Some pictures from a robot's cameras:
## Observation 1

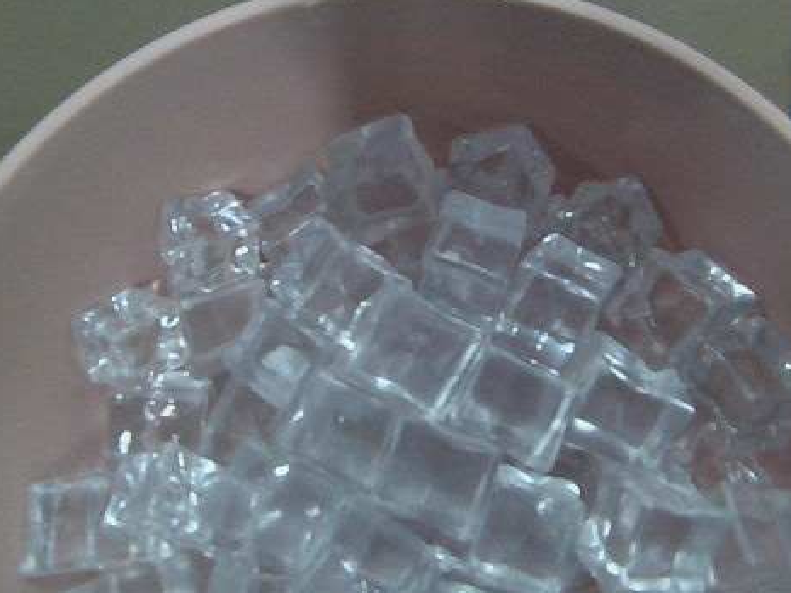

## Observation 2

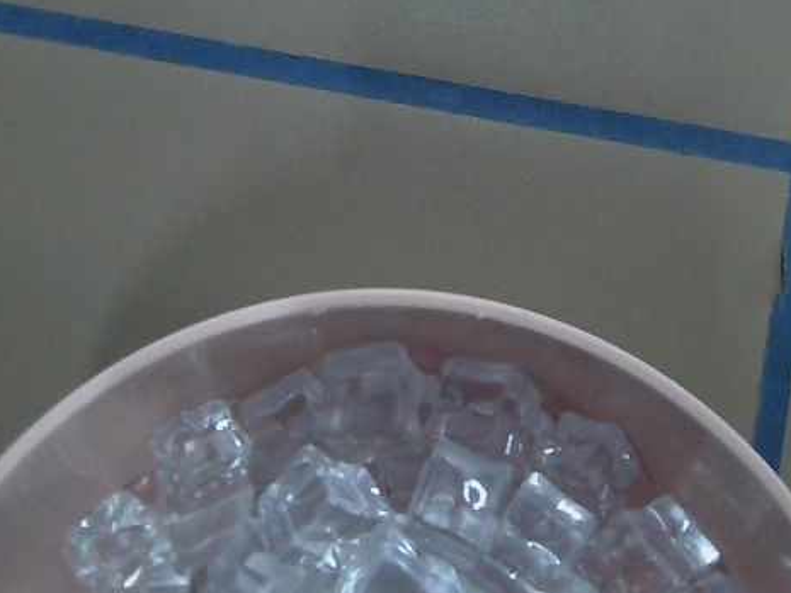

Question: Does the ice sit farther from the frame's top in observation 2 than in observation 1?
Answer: Yes.

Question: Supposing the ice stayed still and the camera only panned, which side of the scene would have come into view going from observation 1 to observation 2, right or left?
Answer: Left.

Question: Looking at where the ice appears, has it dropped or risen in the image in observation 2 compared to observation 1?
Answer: Dropped.

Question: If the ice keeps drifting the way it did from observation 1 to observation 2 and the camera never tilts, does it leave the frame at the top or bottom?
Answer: Bottom.

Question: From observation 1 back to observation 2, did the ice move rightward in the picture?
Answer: Yes.

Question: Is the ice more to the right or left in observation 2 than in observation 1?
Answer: Right.

